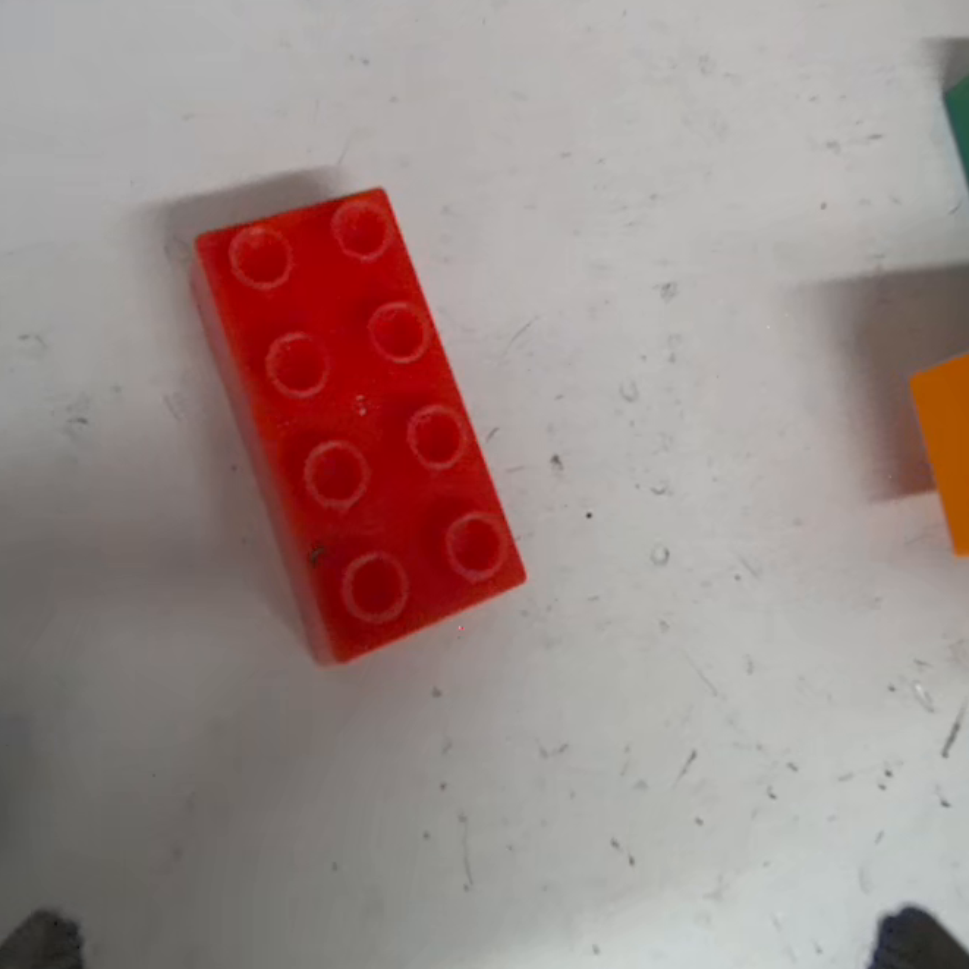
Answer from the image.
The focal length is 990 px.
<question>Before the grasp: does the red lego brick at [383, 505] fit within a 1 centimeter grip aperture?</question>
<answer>no</answer>
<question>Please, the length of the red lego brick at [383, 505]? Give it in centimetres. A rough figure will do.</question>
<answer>6</answer>
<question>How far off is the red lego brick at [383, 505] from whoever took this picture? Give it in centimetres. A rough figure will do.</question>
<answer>15</answer>
